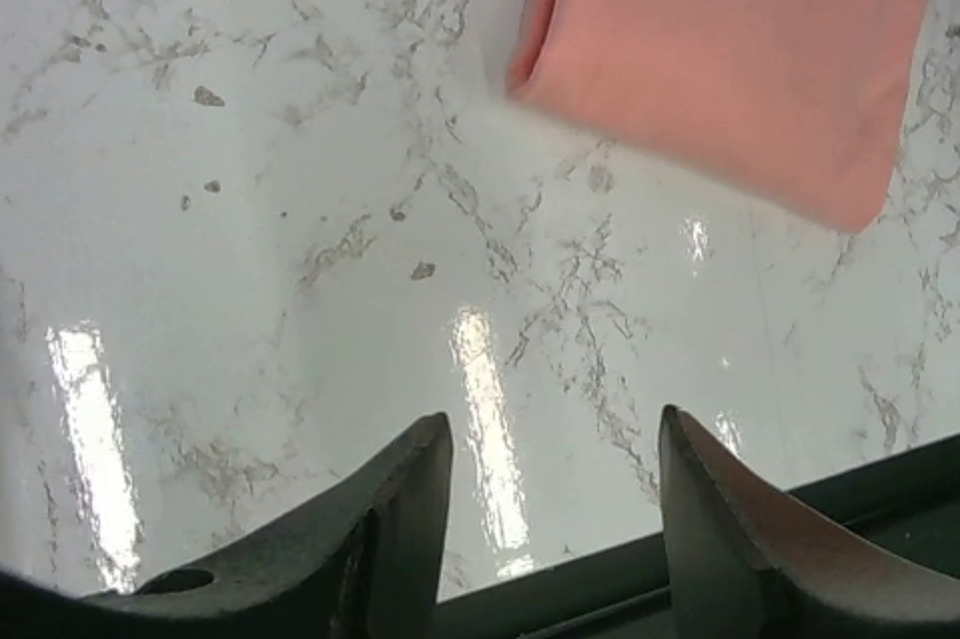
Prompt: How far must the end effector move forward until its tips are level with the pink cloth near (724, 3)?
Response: 9.7 inches ahead.

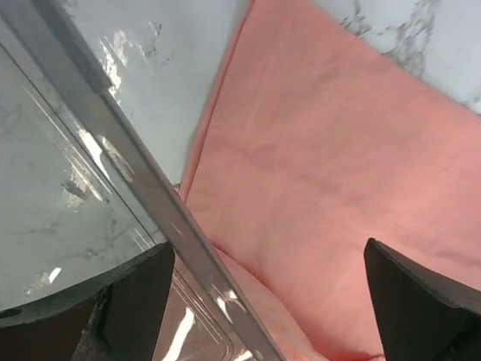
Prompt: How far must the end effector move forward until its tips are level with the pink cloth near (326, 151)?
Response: 3.7 inches ahead.

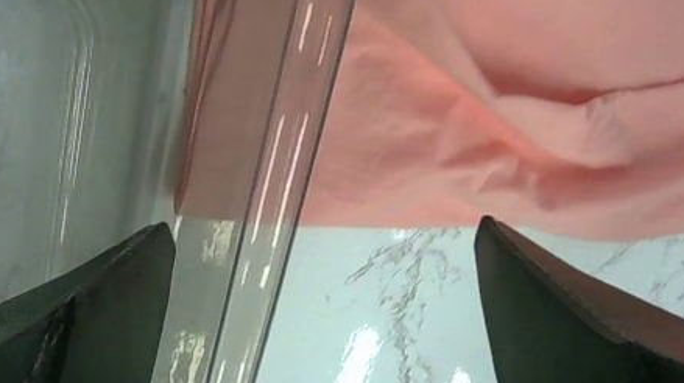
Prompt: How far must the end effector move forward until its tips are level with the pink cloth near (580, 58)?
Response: 6.7 inches ahead.

